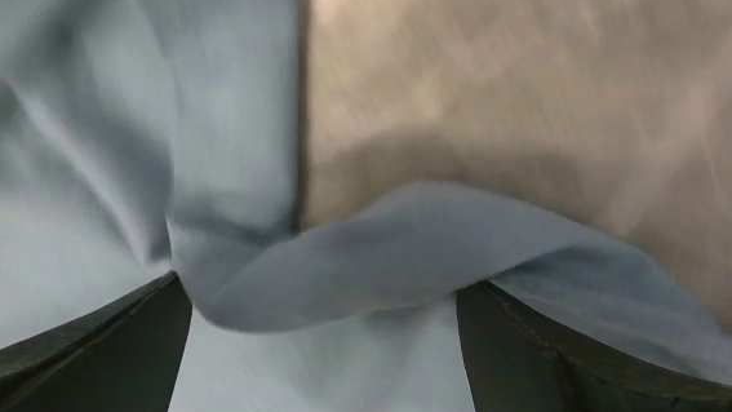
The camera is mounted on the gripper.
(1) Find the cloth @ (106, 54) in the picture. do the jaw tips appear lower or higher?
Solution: The jaw tips are lower in the picture.
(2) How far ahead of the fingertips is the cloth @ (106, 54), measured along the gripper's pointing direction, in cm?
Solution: 5.5 cm or so.
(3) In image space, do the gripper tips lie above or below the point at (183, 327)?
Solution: In the photo, the gripper tips are above the point at (183, 327).
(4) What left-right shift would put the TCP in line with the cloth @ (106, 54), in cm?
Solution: It comes to 6.7 cm left.
